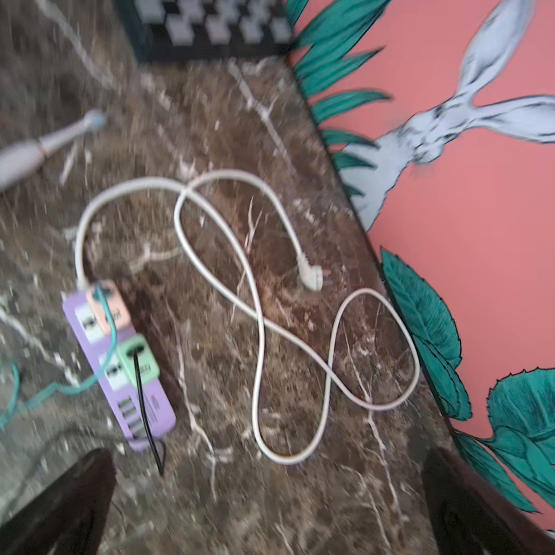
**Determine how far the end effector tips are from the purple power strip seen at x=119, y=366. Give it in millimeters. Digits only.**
259

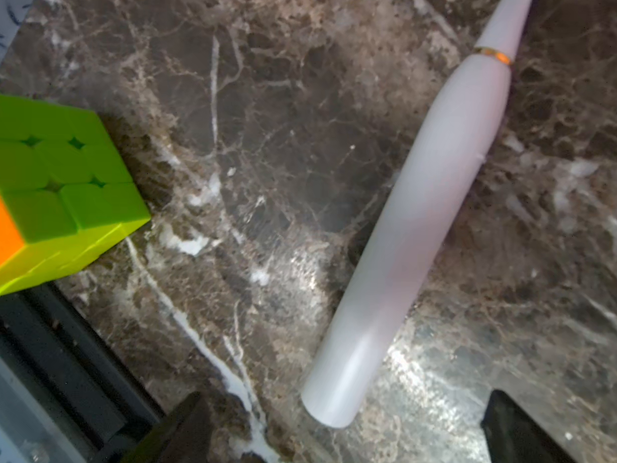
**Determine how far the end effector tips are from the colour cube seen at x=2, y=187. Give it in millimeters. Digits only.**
126

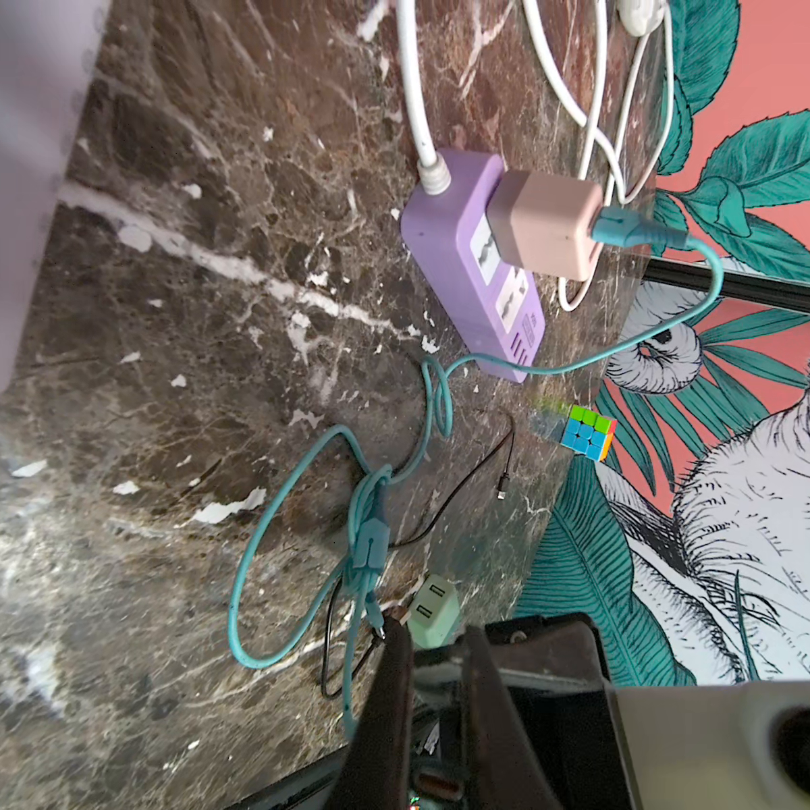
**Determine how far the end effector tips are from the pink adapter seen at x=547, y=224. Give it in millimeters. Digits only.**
163

